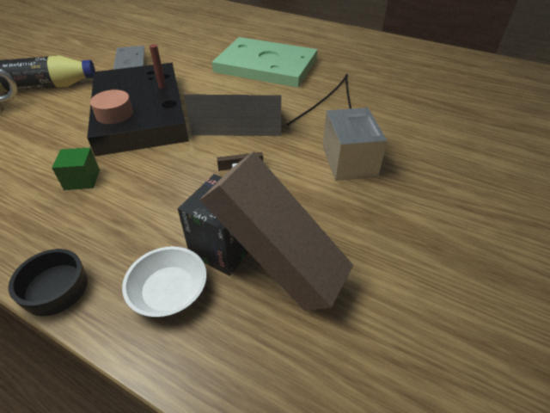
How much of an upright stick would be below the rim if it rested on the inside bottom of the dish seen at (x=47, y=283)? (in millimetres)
21
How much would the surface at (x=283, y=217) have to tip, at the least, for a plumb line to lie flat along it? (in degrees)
49
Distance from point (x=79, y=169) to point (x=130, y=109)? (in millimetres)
126
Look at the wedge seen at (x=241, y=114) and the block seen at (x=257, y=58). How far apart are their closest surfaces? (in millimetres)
74
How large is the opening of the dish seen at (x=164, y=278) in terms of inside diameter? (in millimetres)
72
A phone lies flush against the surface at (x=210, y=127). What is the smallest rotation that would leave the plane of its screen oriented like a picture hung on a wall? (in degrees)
0
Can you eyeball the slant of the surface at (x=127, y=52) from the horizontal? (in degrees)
1
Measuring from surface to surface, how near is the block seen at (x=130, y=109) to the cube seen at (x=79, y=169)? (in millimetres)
30
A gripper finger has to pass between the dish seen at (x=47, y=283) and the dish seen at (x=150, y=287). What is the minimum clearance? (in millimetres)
43
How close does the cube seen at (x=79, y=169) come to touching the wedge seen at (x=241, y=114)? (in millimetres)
137
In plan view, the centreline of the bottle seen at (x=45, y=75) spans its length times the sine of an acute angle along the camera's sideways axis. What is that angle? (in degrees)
79
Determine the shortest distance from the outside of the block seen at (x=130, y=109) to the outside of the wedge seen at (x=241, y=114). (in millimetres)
6
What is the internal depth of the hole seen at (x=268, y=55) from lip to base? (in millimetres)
5
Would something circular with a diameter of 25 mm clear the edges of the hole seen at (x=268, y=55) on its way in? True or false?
true
